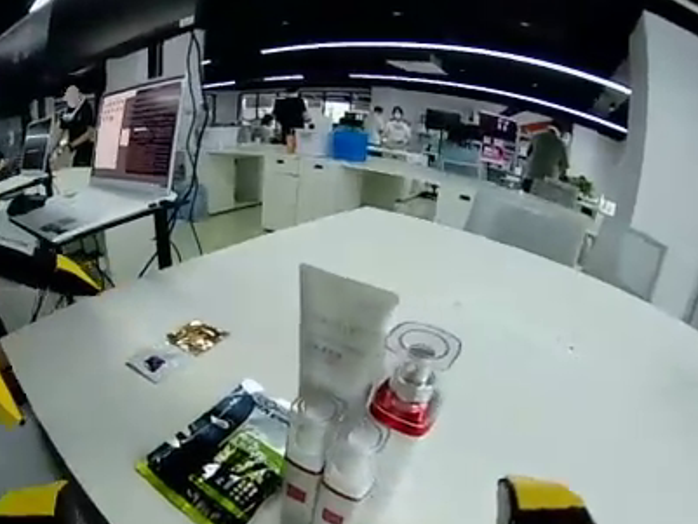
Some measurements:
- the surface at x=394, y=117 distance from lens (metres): 5.484
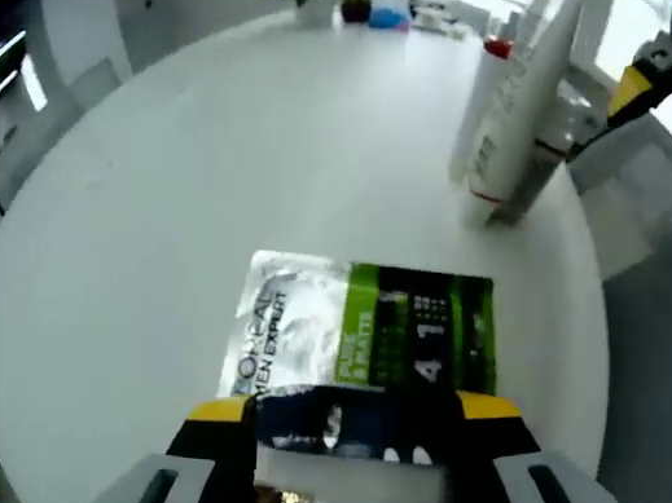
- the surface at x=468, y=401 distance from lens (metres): 0.086
